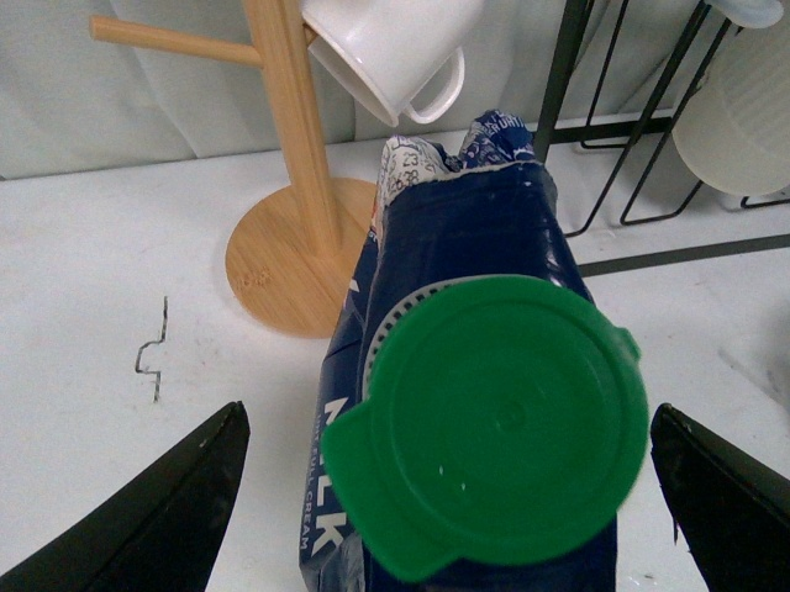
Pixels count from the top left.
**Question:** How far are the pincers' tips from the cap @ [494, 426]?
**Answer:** 50 millimeters, roughly.

